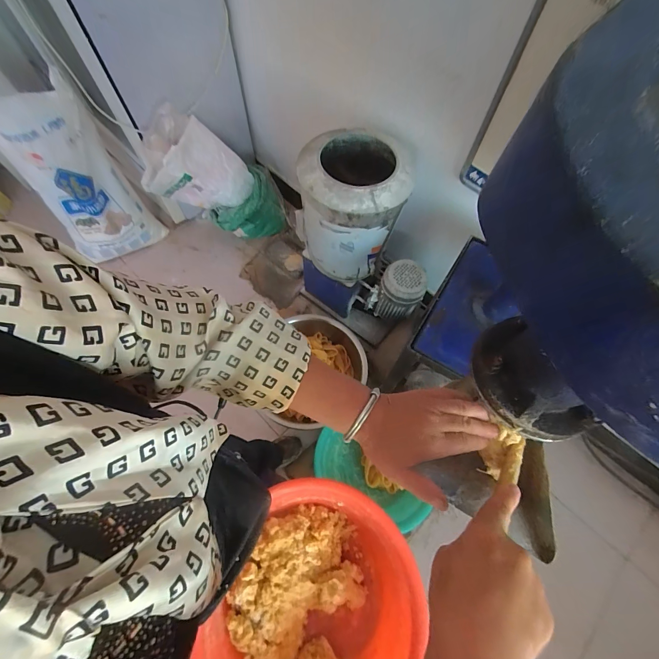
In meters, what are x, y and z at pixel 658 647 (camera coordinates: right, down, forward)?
(1.209, 1.170, 1.166)

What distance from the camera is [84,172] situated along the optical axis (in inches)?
55.19

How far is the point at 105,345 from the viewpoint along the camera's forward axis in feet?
0.696

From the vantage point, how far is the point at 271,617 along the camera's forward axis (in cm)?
64.8

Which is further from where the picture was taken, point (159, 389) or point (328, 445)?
point (328, 445)

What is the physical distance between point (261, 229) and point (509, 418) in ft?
5.606

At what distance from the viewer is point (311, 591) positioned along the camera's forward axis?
2.234 feet

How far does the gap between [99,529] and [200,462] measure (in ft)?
0.311

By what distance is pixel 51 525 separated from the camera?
0.155 m

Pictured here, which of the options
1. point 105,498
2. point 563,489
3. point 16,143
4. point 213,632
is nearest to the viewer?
point 105,498

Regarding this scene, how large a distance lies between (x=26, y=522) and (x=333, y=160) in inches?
49.61

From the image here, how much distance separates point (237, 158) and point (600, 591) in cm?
254.3

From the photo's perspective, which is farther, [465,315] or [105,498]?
[465,315]

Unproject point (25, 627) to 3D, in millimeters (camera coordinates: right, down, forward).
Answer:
(-113, 110, 117)

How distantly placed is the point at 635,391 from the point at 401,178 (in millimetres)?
923

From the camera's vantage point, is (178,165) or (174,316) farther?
(178,165)

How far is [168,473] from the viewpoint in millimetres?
217

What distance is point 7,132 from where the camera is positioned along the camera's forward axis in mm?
1159

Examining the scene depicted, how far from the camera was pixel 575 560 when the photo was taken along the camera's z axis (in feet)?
4.411

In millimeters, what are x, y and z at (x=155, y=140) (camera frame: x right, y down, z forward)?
(-791, -859, 1439)

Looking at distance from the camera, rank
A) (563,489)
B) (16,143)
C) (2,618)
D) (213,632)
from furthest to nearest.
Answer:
1. (563,489)
2. (16,143)
3. (213,632)
4. (2,618)

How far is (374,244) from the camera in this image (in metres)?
1.099
